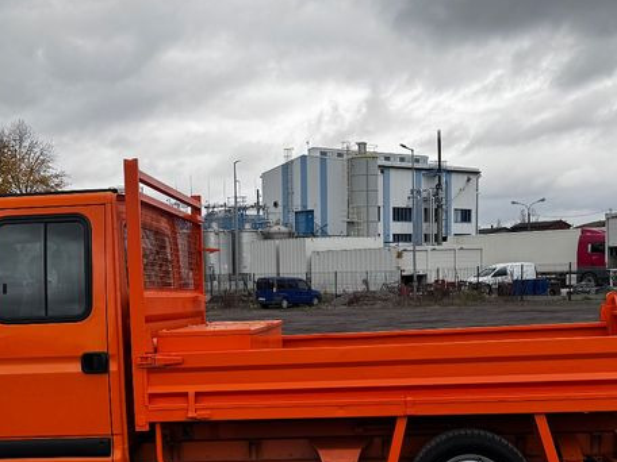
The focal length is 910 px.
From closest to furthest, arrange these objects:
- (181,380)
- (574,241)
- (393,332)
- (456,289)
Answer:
(181,380), (393,332), (456,289), (574,241)

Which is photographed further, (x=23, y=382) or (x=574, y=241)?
(x=574, y=241)

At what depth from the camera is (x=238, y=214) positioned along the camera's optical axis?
244 feet

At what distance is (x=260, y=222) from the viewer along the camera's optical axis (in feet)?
259

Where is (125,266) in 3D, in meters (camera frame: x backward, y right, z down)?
(-5.60, -1.14, 0.22)

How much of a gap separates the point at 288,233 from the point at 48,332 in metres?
61.6

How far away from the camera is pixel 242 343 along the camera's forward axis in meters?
5.58

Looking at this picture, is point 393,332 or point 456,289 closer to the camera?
point 393,332

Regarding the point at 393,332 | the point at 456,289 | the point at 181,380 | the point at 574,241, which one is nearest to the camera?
the point at 181,380

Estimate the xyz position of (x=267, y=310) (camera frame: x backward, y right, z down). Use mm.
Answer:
(-45718, -2099, 4015)

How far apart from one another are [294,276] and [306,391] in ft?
160

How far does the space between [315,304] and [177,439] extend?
42.1m

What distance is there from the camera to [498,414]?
540 centimetres

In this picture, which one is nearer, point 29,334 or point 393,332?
point 29,334

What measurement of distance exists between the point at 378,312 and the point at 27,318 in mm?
35819

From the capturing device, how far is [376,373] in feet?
17.5

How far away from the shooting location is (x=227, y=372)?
209 inches

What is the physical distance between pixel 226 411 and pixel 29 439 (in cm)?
124

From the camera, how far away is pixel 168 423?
5.56 metres

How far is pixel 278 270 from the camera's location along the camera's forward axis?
5581 centimetres

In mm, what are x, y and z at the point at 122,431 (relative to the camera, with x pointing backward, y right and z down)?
(-5400, -1135, 1226)

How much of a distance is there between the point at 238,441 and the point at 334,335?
152 centimetres

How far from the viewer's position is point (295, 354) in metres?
5.31
